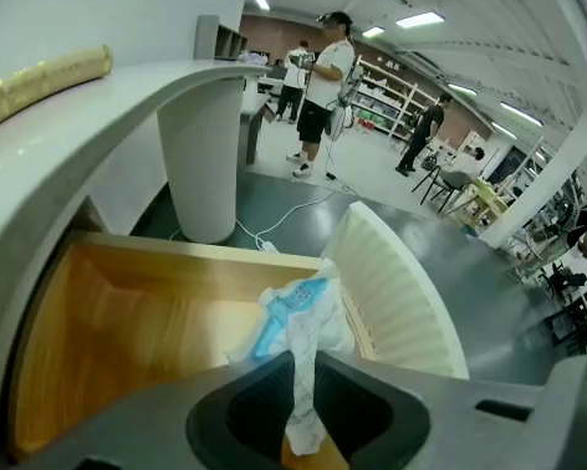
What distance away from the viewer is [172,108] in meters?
0.453

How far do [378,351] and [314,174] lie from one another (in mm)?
2228

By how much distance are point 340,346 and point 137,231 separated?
107.0 centimetres

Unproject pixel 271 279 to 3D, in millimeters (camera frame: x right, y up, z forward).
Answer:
(-23, -46, 193)

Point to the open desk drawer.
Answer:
(122, 308)

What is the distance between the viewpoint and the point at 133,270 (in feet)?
0.564

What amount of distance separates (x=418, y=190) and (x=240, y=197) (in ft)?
9.938

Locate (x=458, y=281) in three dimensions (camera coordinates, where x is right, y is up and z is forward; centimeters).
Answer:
(135.9, -34.3, 120.7)

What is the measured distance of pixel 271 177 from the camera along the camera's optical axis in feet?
4.791

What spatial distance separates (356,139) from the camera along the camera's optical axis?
150.84 inches

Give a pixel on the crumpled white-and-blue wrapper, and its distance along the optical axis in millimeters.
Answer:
(294, 318), 97 millimeters

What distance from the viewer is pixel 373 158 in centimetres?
326.9

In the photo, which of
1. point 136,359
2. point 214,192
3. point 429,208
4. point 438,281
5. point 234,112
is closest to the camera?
point 136,359

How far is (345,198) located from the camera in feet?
4.930

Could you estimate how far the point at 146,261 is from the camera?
161 millimetres

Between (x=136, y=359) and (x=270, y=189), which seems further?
(x=270, y=189)

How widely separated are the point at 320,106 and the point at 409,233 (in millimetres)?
1518

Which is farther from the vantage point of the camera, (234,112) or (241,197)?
(241,197)

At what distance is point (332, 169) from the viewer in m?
2.422
